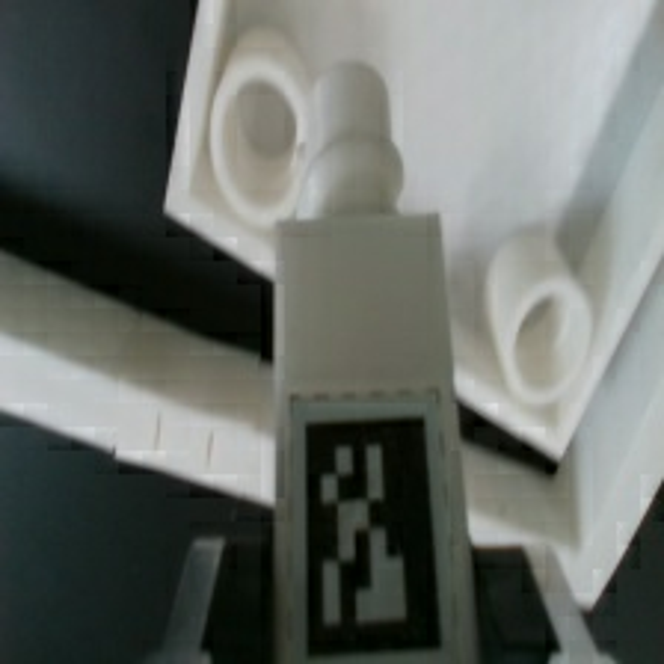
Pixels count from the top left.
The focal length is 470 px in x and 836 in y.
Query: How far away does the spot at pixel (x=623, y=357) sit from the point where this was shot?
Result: 208 mm
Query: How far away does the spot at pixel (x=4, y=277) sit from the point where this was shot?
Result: 186 mm
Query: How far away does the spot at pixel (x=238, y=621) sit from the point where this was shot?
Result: 72 mm
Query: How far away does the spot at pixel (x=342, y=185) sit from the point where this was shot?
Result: 89 mm
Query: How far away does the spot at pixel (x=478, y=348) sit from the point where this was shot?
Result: 203 mm
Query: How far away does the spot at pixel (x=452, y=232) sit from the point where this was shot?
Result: 193 mm
